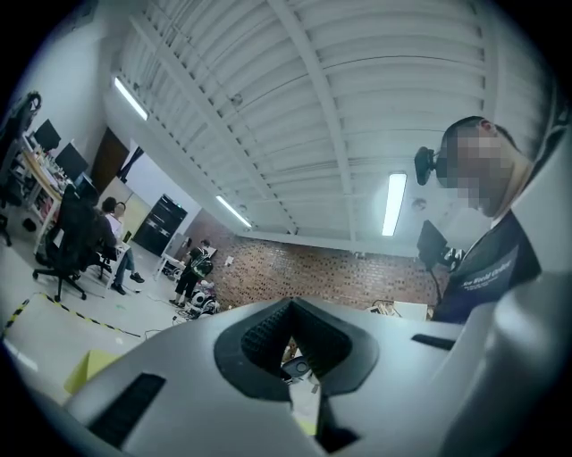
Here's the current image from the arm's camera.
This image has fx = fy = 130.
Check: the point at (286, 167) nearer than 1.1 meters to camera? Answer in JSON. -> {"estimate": false}
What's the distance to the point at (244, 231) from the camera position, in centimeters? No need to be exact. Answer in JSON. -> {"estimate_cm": 448}
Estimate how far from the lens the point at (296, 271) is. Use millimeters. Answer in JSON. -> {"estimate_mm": 2909}
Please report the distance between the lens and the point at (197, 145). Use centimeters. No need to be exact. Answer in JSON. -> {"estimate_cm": 211}
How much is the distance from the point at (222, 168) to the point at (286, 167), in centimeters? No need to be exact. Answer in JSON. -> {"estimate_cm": 146}
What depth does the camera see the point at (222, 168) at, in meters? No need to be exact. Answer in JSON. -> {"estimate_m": 2.49}
